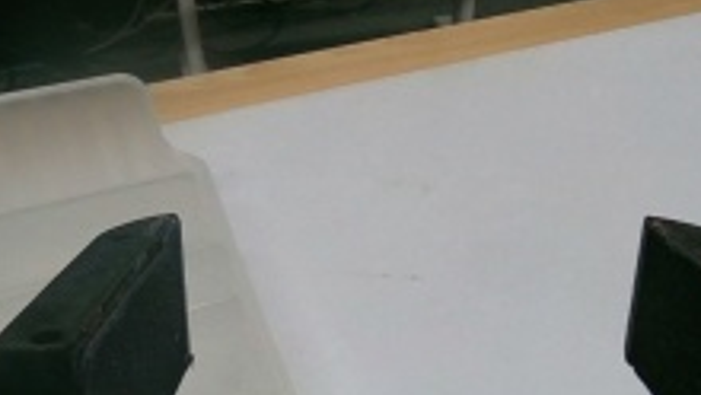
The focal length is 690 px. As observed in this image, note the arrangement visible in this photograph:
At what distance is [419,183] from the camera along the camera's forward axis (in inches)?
15.36

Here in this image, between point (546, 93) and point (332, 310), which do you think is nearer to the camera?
point (332, 310)

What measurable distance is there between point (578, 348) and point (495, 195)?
10.7 cm

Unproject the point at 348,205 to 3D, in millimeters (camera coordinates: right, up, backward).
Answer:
(-1, -5, -376)

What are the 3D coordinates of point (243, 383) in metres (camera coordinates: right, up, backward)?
(-0.042, -0.074, -0.270)

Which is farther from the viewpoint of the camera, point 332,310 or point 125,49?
point 125,49

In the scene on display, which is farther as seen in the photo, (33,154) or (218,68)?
(218,68)

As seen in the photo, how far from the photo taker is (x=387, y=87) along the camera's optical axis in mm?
473

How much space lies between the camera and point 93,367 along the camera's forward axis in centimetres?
6.8

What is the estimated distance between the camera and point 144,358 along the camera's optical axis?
83mm

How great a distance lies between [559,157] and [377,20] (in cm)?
167.7

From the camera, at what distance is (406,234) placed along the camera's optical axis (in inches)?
14.07

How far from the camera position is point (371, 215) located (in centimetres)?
37.0

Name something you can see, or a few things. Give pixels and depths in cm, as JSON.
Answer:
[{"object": "container", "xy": [1, 237], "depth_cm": 27.7}]

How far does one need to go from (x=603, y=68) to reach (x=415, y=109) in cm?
14.7

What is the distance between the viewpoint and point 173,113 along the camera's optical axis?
47.8 centimetres

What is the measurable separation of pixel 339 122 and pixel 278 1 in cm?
176.9

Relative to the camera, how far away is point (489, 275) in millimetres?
334
